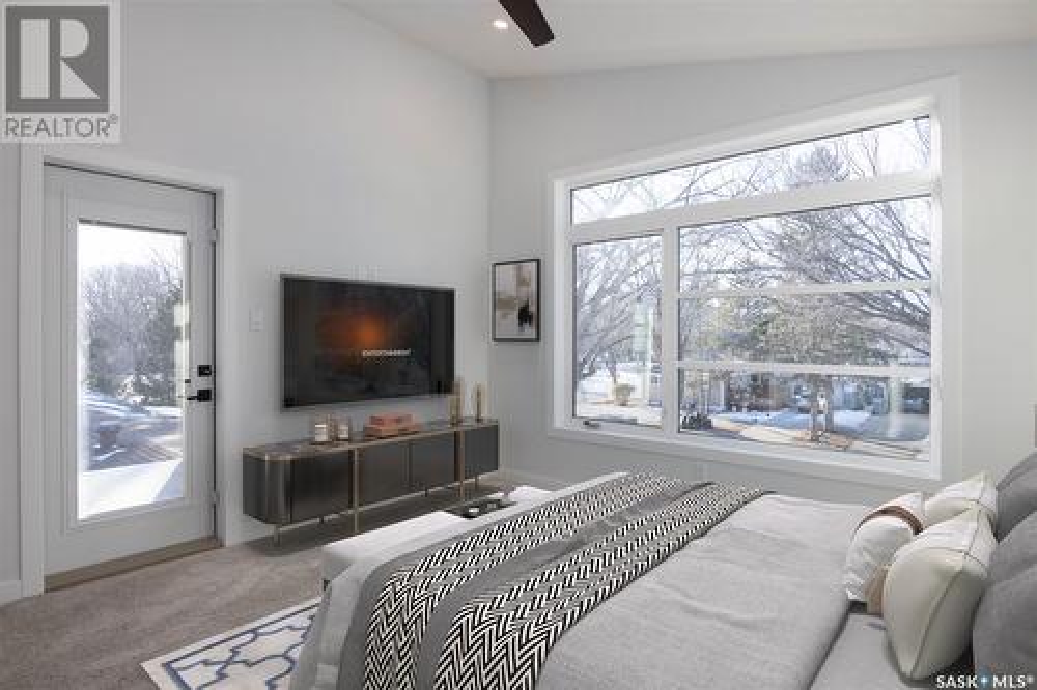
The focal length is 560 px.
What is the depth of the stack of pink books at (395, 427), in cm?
370.5
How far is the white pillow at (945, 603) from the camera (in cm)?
106.0
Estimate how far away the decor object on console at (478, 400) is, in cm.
442.6
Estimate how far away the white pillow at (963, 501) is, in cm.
148.3
